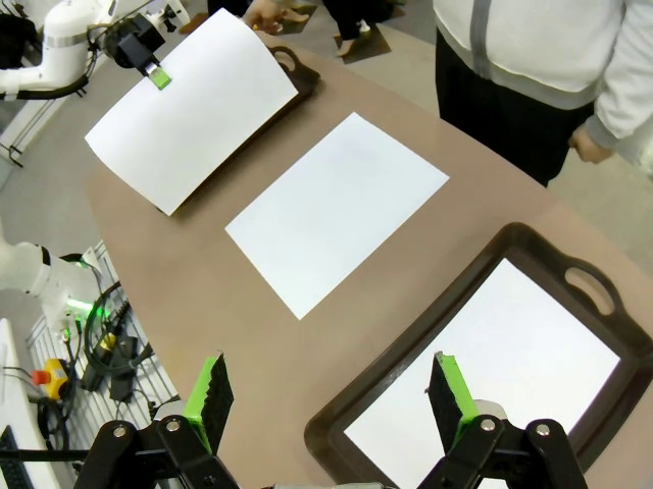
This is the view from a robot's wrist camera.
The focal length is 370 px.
[INFO] farther from viewpoint pixel (254, 434) vs pixel (170, 163): pixel (170, 163)
[INFO] nearer of pixel (321, 441) and pixel (121, 382): pixel (321, 441)
[INFO] pixel (450, 370)-to-pixel (40, 214) depth gap: 2.11 meters
[INFO] depth at pixel (315, 282): 0.51 meters
[INFO] pixel (315, 282) / pixel (121, 382) distance: 0.52 meters
